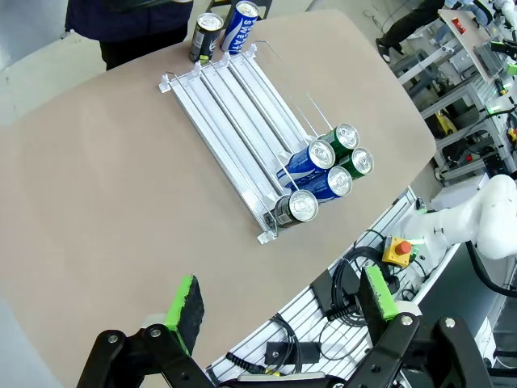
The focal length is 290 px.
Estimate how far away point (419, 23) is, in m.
1.912
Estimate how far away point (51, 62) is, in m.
1.274
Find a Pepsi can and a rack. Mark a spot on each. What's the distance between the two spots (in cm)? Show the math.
Pepsi can: pixel (313, 161), depth ≈ 47.0 cm
Rack: pixel (248, 127), depth ≈ 59.6 cm
Offset in the image plane ≈ 13.9 cm
Depth offset = 59.6 − 47.0 = 12.6 cm
Distance = √(offset in the image plane² + depth offset²) = √(13.9² + 12.6²) = 18.8 cm
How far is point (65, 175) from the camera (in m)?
0.449
